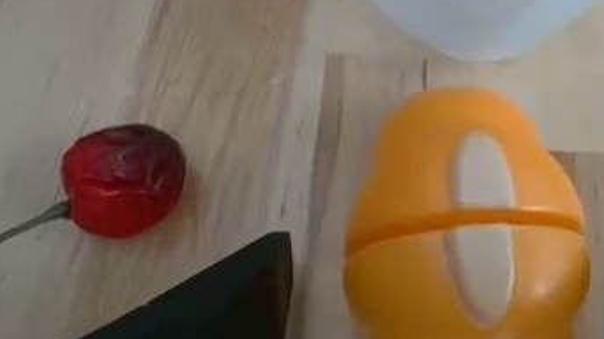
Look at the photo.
What's the camera's distance to the orange toy fruit seen at (465, 286)? Reply in plain English.
Answer:
Roughly 8.3 centimetres from the viewpoint.
What's the camera's distance to the red cherry seen at (120, 179)? Reply in plain English.
Answer:
Roughly 11.7 centimetres from the viewpoint.
What's the camera's distance to the spot at pixel (96, 228)? Reply in plain English.
Answer:
Roughly 11.9 centimetres from the viewpoint.
What's the camera's distance to the spot at pixel (574, 140)? Reply in plain English.
Answer:
Roughly 12.5 centimetres from the viewpoint.
What's the camera's distance to the spot at pixel (596, 154)? Reply in plain English.
Answer:
Roughly 12.3 centimetres from the viewpoint.
What's the camera's distance to the spot at pixel (159, 46)? Reply in plain English.
Answer:
Roughly 14.5 centimetres from the viewpoint.
Is the spot at pixel (294, 223) farther from the camera than the spot at pixel (385, 315), or is it the other way around? Reply in plain English.
Answer:
The spot at pixel (294, 223) is deeper.
Tell me the distance from the camera to the spot at pixel (513, 156). Reply in plain English.
Answer:
It's roughly 9.0 centimetres from the lens.
